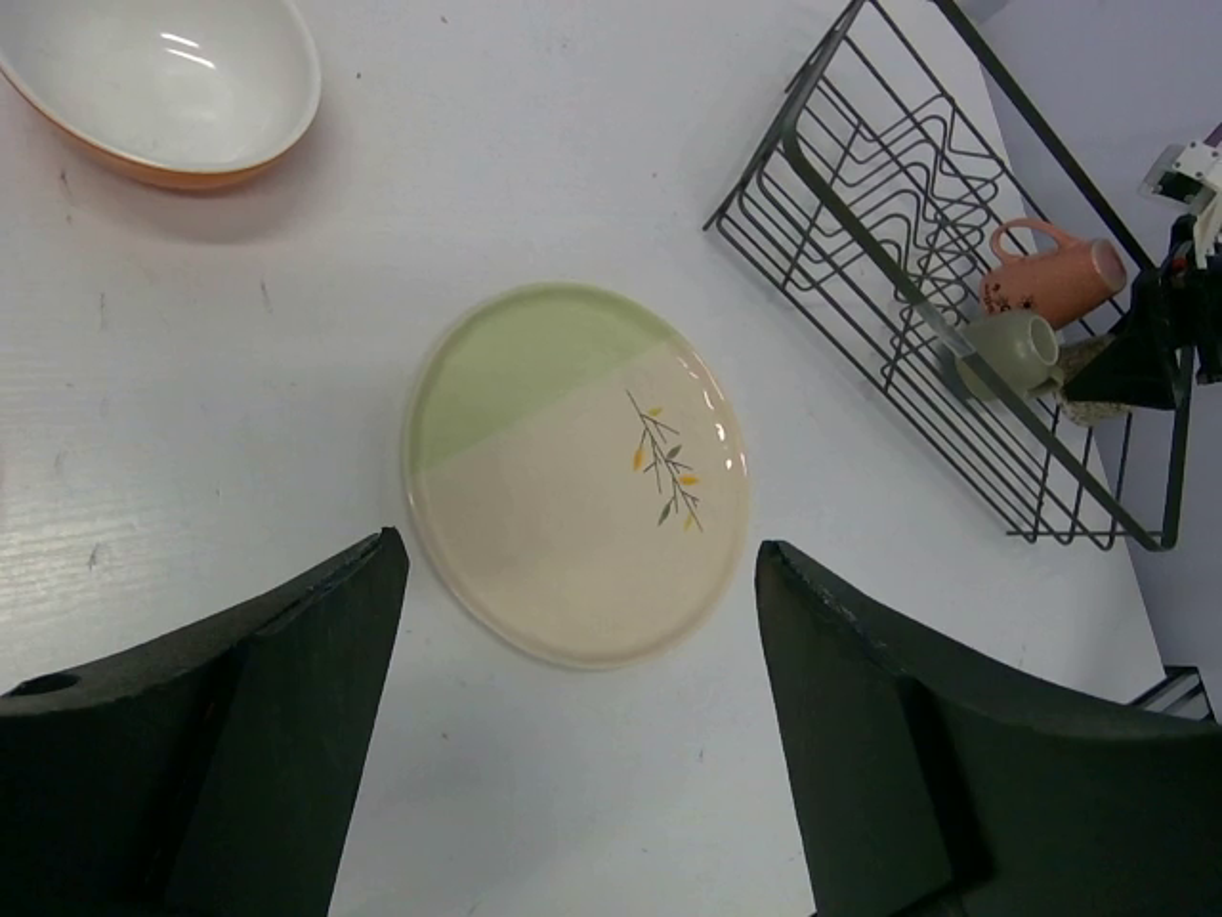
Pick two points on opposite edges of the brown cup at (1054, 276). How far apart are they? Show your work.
Real span ≈ 6.6 cm
Opposite edges: (1045, 317), (1064, 233)
Span in pixels = sqrt((1064 - 1045)^2 + (317 - 233)^2) = 86 px
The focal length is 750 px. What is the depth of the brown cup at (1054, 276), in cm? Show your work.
Distance from the camera = focal length * real span / span in pixels = 750 * 6.6 / 86 = 57.6 cm
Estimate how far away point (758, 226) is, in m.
0.52
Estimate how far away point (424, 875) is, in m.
0.33
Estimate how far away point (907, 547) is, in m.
0.54
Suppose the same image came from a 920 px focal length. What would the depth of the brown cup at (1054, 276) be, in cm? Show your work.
Distance from the camera = focal length * real span / span in pixels = 920 * 6.6 / 86 = 70.6 cm
